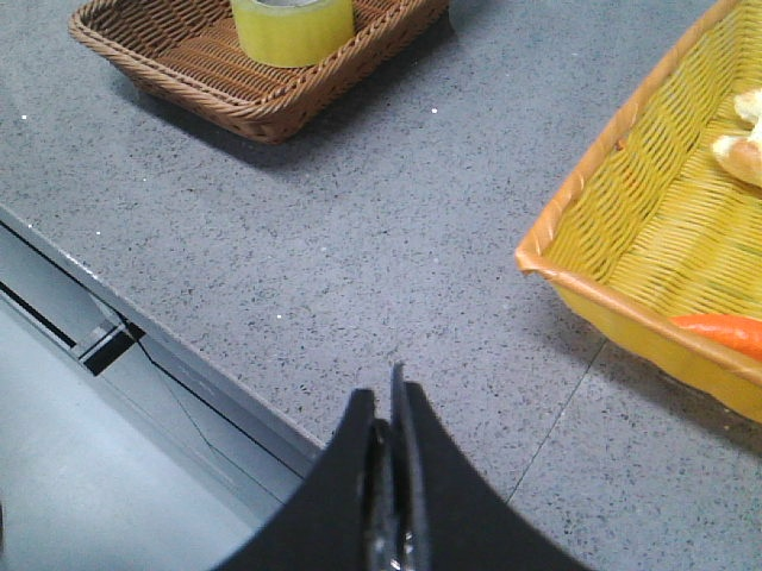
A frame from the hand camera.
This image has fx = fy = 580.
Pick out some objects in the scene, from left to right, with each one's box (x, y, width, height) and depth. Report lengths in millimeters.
- brown wicker basket: [69, 0, 379, 144], 559 mm
- yellow tape roll: [231, 0, 124, 68], 508 mm
- yellow basket: [516, 0, 246, 421], 394 mm
- orange carrot: [670, 314, 92, 46], 309 mm
- beige toy food: [712, 89, 50, 98], 398 mm

